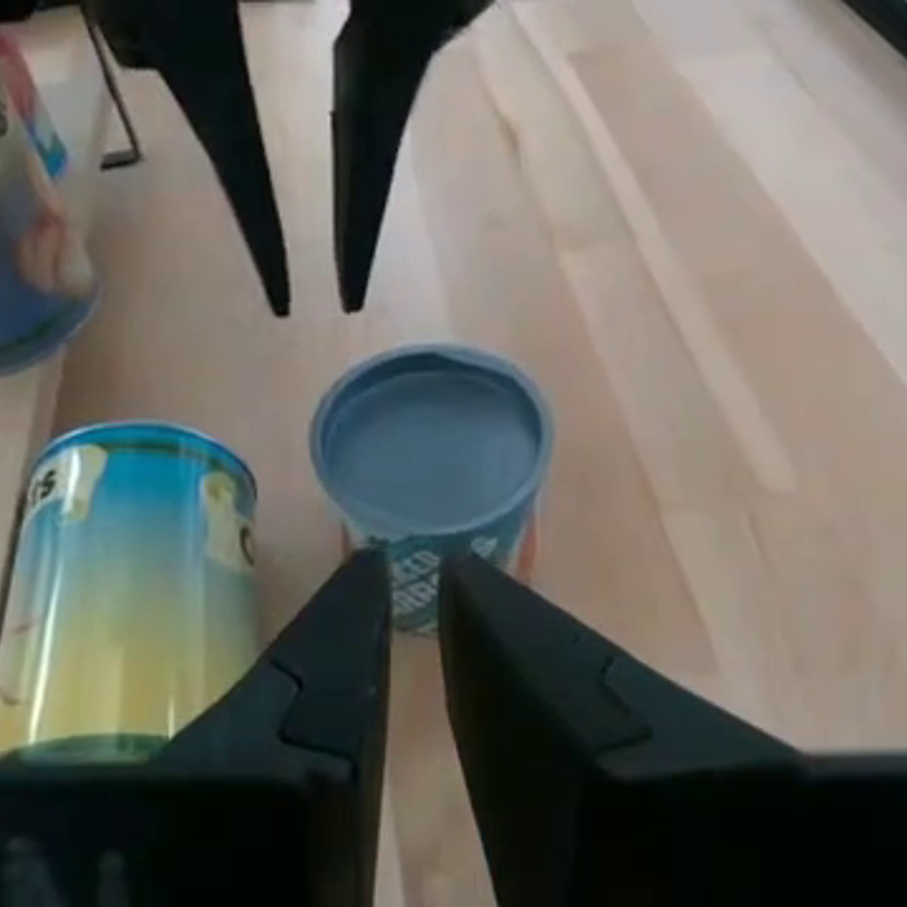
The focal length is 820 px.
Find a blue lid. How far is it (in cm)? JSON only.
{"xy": [432, 427], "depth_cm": 22.8}
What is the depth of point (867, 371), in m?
0.280
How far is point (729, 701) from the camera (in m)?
0.220
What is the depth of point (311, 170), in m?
0.403
